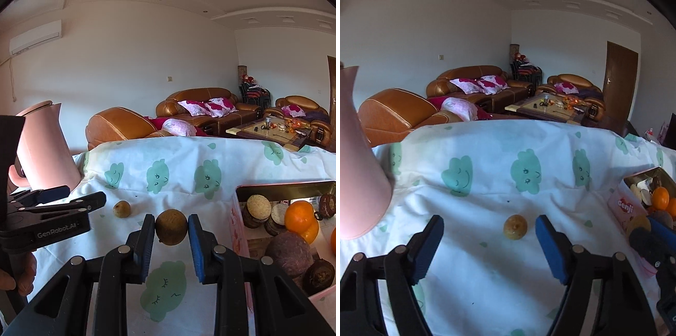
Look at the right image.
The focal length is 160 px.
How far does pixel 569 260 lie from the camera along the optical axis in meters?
0.07

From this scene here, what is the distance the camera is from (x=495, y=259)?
0.14 meters

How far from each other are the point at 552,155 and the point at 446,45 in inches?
114.35

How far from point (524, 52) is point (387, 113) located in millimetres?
4197

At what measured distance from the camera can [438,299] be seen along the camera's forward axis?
0.09 metres

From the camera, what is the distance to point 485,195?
0.682 feet

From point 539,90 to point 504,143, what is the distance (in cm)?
344.2

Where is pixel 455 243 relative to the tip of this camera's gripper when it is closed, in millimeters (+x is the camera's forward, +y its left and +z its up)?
(15, 36, -35)

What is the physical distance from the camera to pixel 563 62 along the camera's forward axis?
3.27 m

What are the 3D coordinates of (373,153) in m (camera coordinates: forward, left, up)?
(0.165, 0.191, 0.025)

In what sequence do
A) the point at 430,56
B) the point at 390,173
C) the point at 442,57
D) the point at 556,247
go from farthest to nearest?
the point at 442,57, the point at 430,56, the point at 390,173, the point at 556,247

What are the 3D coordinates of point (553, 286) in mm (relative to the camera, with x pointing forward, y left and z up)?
(115, -48, -111)

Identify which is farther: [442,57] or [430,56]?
[442,57]

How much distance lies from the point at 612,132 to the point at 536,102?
1747 mm

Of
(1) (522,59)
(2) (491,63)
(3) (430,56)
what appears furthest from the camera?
(1) (522,59)

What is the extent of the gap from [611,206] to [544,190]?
111 mm

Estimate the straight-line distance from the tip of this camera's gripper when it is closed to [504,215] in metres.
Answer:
0.06

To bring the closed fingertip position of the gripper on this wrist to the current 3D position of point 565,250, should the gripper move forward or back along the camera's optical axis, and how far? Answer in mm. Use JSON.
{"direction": "back", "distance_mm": 53}

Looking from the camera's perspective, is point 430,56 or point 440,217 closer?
point 440,217

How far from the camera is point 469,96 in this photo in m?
1.80

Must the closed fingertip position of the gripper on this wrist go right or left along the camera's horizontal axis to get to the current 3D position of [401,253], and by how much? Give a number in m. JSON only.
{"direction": "left", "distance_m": 0.038}

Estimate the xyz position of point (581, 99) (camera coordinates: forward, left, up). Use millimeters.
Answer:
(2830, -1572, 1437)

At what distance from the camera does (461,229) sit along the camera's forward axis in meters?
0.16

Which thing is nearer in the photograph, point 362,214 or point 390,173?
point 362,214

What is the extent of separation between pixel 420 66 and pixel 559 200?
8.474ft

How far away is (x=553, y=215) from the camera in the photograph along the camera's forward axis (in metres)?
0.18

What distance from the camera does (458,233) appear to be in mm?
153
